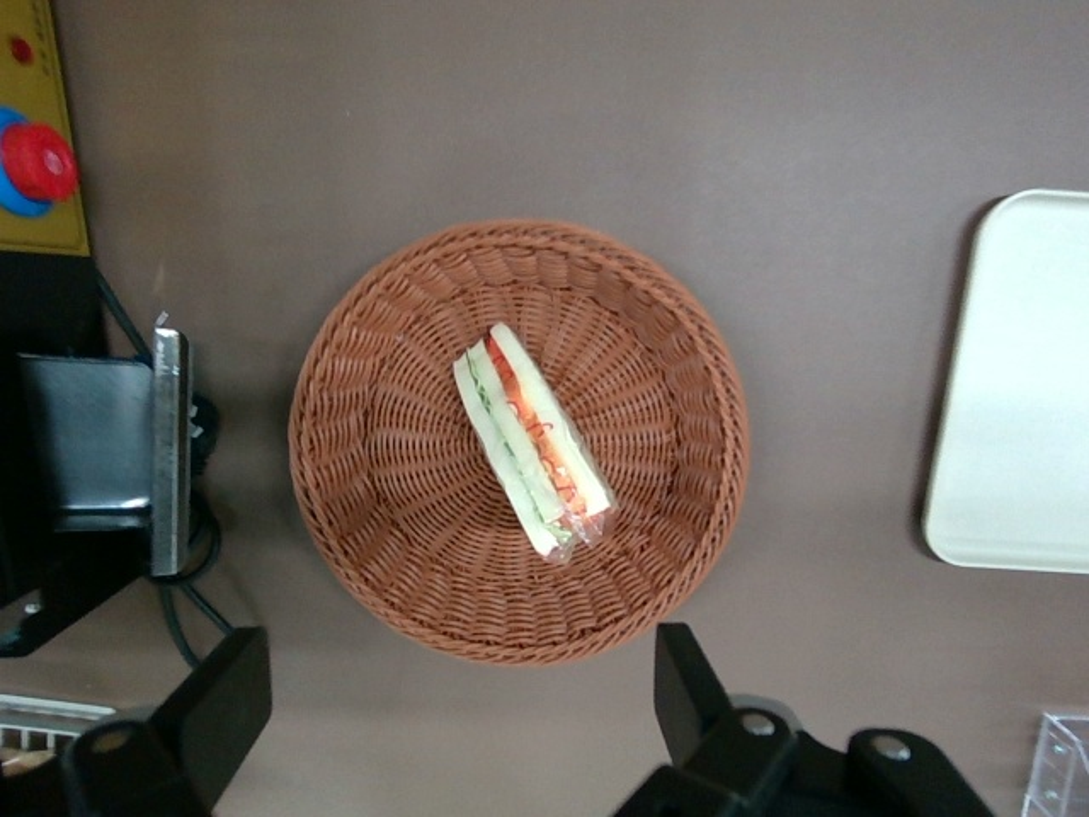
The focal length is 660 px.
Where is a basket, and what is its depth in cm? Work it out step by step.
Position in the image: (358, 511)
Opposite edges: (290, 443), (747, 443)
Size in the image = 747 - 290 = 457 px
Real size ≈ 29.0 cm
Depth = focal length * real size / size in the image = 660 * 29.0 / 457 = 41.9 cm
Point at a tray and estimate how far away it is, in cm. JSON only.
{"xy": [1021, 409], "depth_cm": 46.7}
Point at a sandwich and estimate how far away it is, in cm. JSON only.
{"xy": [531, 448], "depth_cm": 37.5}
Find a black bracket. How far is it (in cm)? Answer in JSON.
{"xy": [102, 443], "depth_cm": 41.3}
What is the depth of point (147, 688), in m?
0.515
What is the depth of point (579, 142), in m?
0.435
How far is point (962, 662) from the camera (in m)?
0.509
